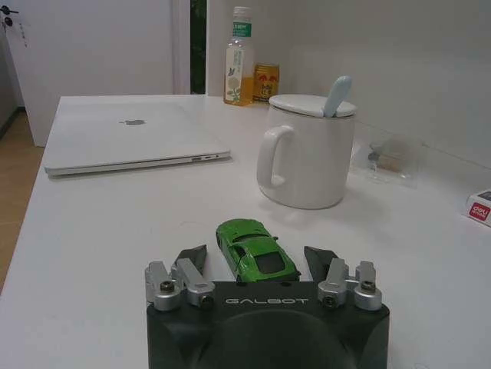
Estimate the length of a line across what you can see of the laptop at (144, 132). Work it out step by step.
Physical span ≈ 21.1 cm
Opposite edges: (49, 142), (204, 127)
Span in pixels = sqrt((204 - 49)^2 + (142 - 127)^2) = 156 px
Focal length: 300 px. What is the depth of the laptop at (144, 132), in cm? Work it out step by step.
Distance = focal length * physical span / span in pixels = 300 * 21.1 / 156 = 40.6 cm
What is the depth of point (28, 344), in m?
0.152
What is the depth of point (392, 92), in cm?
56.0
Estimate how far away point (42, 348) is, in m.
0.151
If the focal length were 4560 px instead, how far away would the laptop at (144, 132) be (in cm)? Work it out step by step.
Distance = focal length * physical span / span in pixels = 4560 * 21.1 / 156 = 616.8 cm
